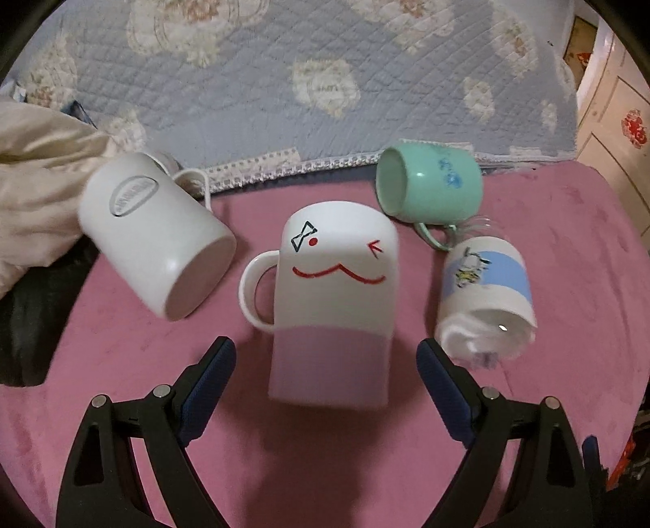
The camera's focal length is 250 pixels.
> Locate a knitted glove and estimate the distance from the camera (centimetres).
This photo doesn't show any knitted glove.
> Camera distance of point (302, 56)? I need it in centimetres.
Point (302, 56) sits about 23.2 cm away.
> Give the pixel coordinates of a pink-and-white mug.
(333, 309)
